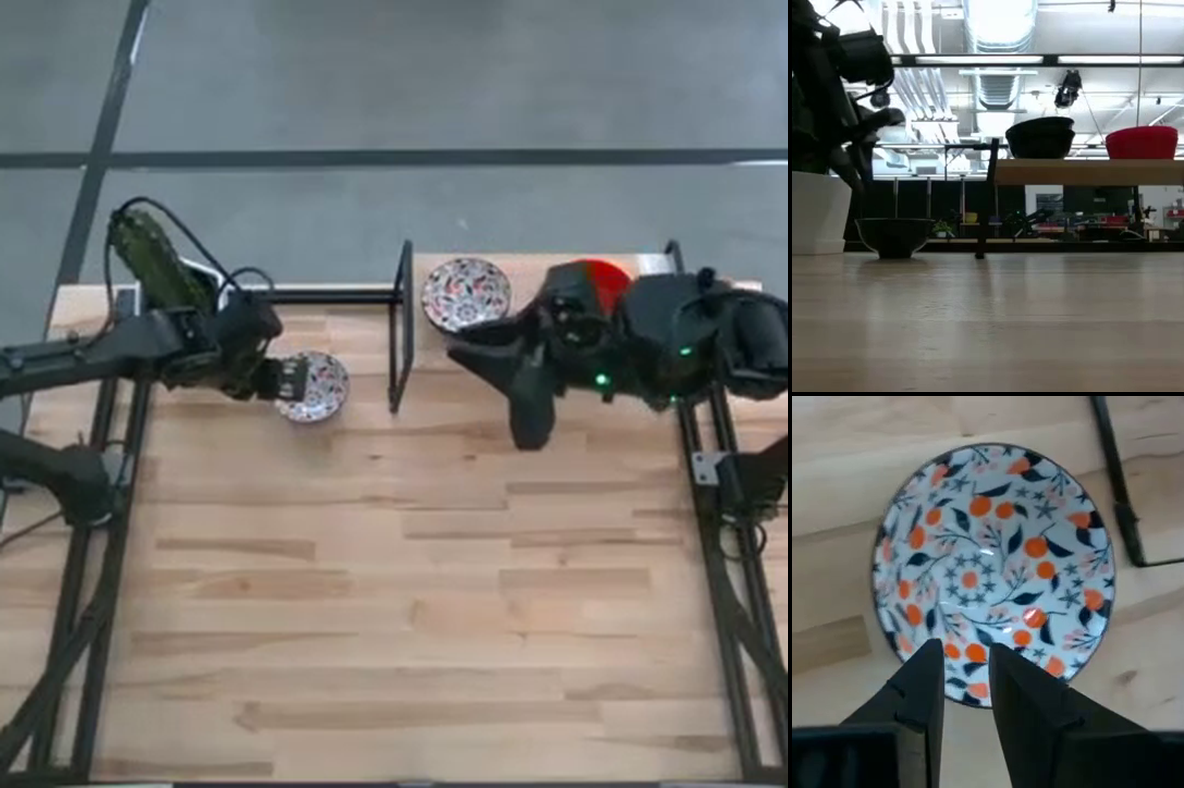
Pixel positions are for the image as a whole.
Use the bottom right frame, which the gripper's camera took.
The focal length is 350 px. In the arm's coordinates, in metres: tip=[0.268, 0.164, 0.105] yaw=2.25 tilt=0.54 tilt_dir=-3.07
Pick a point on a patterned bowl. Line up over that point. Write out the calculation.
Patterned bowl: at (994, 570)
Going straight down, the gripper lands at: (899, 642)
Offset right in the picture ≈ 0.056 m
Offset up in the picture ≈ 0.044 m
Picture right, in the arm's axes = (cos(yaw), sin(yaw)) = (cos(2.25), sin(2.25)) = (-0.628, 0.778)
Picture up, in the arm's axes = (-sin(yaw), cos(yaw)) = (-0.778, -0.628)
Move = offset right × picture right + offset up × picture up = 0.056 × (-0.628, 0.778) + 0.044 × (-0.778, -0.628) = (-0.069, 0.016) m
Target = tip + move = (0.268, 0.164) + (-0.069, 0.016) = (0.199, 0.180) m
Distance to move = √((-0.069)² + 0.016²) = 0.071 m
Lined up before moving (within 0.02 m)? 0.071 ≥ 0.02, so no
